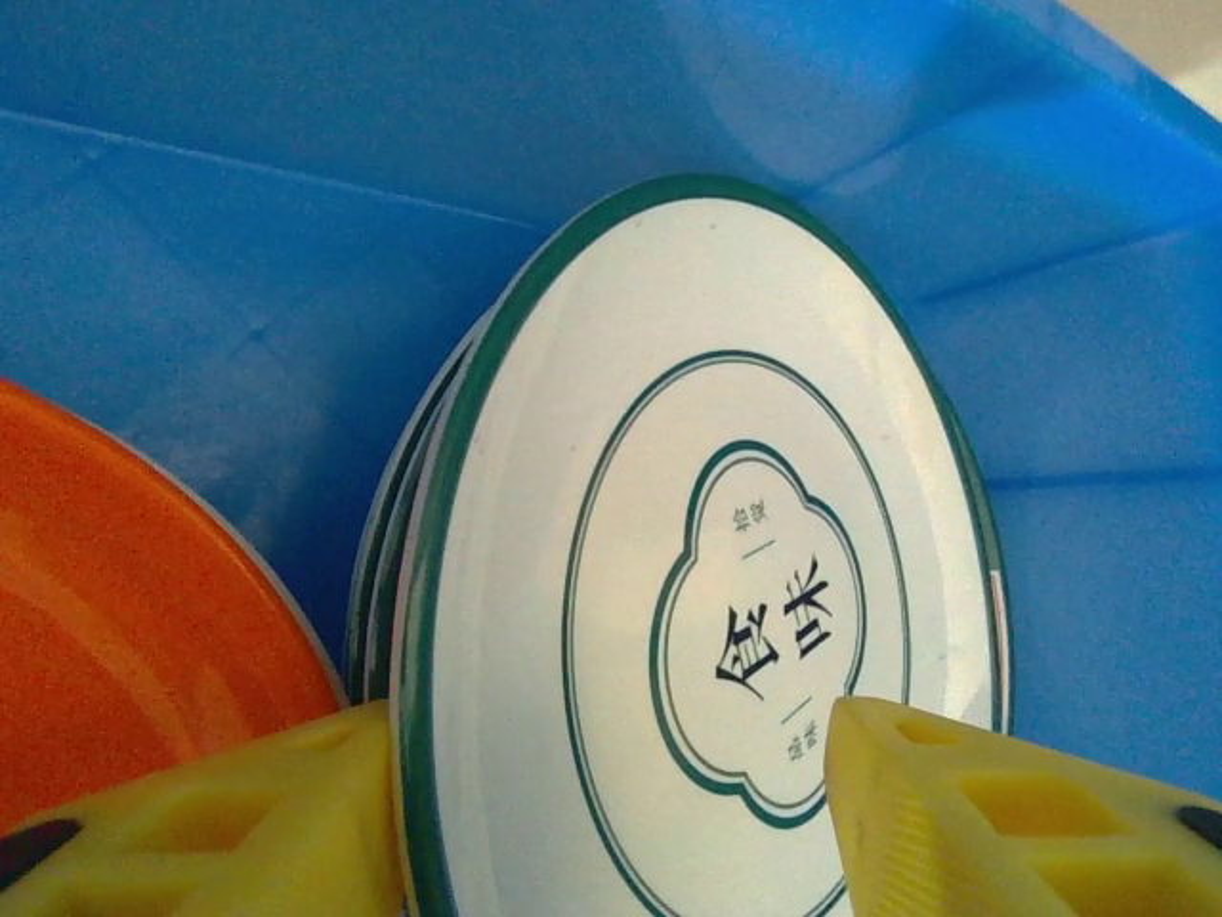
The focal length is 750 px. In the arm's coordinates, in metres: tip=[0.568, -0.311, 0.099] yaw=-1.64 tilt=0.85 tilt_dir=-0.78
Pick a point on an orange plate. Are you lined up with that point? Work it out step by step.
Orange plate: at (115, 612)
Where the gripper would land if lowered vertically: (560, 719)
Gap right in the picture ≈ -0.053 m
Gap up in the picture ≈ 0.016 m
Picture right, in the arm's axes = (cos(yaw), sin(yaw)) = (cos(-1.64), sin(-1.64)) = (-0.069, -0.998)
Picture up, in the arm's axes = (-sin(yaw), cos(yaw)) = (0.998, -0.069)
Move = gap right × picture right + gap up × picture up = -0.053 × (-0.069, -0.998) + 0.016 × (0.998, -0.069) = (0.020, 0.052) m
New position = tip + move = (0.568, -0.311) + (0.020, 0.052) = (0.588, -0.259) m
Length of the move = √(0.020² + 0.052²) = 0.056 m
Lined up (within 0.02 m)? 0.056 ≥ 0.02, so no
